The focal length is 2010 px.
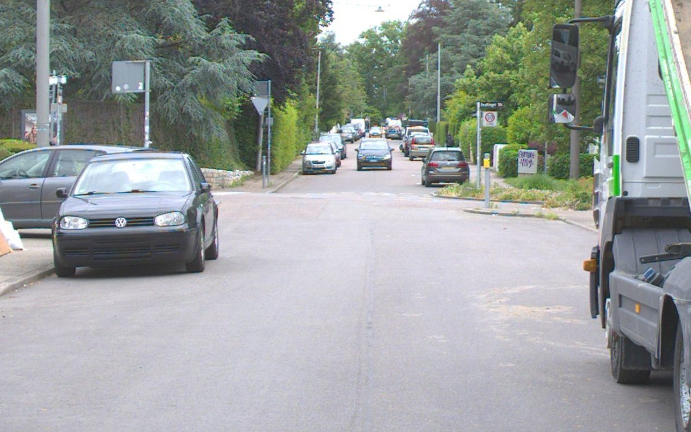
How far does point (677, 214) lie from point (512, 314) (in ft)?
18.1

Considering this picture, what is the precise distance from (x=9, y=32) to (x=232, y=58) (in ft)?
31.6

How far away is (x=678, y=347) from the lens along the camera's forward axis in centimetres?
996

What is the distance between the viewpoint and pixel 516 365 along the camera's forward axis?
13659 millimetres

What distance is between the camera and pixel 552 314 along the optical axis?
1769 centimetres

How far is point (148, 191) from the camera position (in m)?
23.8

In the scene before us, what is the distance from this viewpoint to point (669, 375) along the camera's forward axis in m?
11.0

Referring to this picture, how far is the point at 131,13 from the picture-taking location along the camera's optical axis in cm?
7115

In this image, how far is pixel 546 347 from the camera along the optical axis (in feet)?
48.9

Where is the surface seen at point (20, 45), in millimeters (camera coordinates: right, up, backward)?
(-11221, 5850, -69570)

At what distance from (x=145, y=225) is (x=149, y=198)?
2.57 ft

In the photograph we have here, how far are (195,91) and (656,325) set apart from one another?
2481 inches

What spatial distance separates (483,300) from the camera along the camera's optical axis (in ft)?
62.7

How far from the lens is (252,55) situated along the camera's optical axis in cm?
7369

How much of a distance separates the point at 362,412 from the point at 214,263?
39.2ft

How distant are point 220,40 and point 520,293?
5630 cm

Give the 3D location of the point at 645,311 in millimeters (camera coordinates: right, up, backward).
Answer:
(1699, -539, -11359)

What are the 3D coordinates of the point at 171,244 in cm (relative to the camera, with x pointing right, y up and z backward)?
(-196, -32, -2273)
